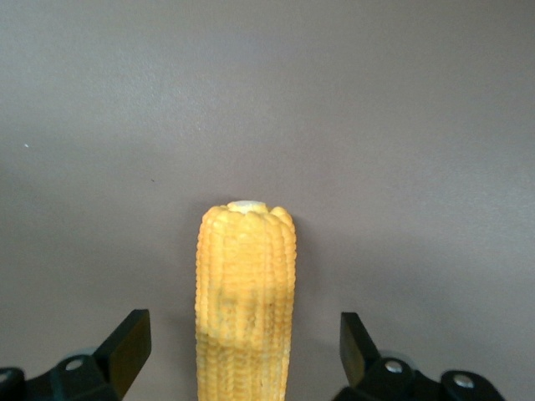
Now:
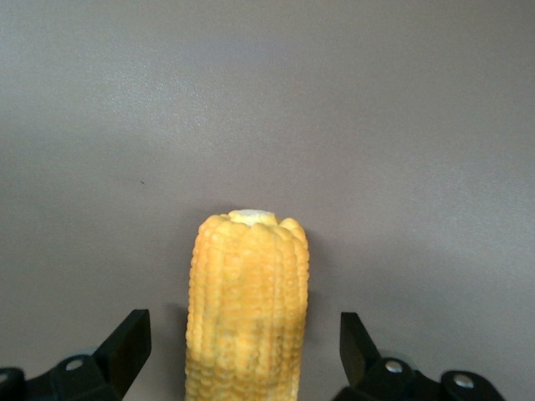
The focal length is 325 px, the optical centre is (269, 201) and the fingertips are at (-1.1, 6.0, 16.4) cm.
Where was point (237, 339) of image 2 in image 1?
[237, 307]
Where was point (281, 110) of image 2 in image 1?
[270, 114]
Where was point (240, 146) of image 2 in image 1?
[235, 146]
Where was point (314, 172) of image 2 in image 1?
[301, 167]
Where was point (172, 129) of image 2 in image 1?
[177, 133]
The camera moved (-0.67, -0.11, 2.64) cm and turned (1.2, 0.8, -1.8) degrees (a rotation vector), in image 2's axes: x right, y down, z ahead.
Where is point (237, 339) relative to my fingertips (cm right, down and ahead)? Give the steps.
Match in image 1: (237, 307)
Lens distortion: small, but there's too little parallax to triangulate reliably
Estimated depth ≈ 12.4 cm
Right of the camera = (x - centre x) * depth / focal length = (237 - 269) * 12.4 / 325 = -1.2 cm
Down from the camera = (y - centre y) * depth / focal length = (339 - 201) * 12.4 / 325 = 5.3 cm
Offset = (right, down, depth) - fingertips = (-1.2, 5.3, 12.4) - (-1.1, 6.0, 16.4) = (-0.1, -0.7, -4.0) cm
Between the fingers? maybe
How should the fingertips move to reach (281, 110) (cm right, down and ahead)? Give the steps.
Match in image 1: (270, 114)
Lens distortion: small
With the camera's turn undone = (270, 114) rotated by (-1.2, -0.8, 1.8) degrees = (268, 121)
Disparity in x = 268 - 281 = -13 px
Pixels from centre = 268 - 269 = -1 px
Depth = (focal length * move right - pixels from centre * move ahead) / disparity = (325 * (-0.67) - (-1) * 2.64) / (-13) = (-217.75 - (-2.64)) / (-13) = -215.11 / (-13) = 16.5 cm
Right of the camera = (x - centre x) * depth / focal length = (281 - 269) * 16.5 / 325 = 0.6 cm
Down from the camera = (y - centre y) * depth / focal length = (110 - 201) * 16.5 / 325 = -4.6 cm
Offset = (right, down, depth) - fingertips = (0.6, -4.6, 16.5) - (-1.1, 6.0, 16.4) = (1.7, -10.6, 0.1) cm
Between the fingers? no
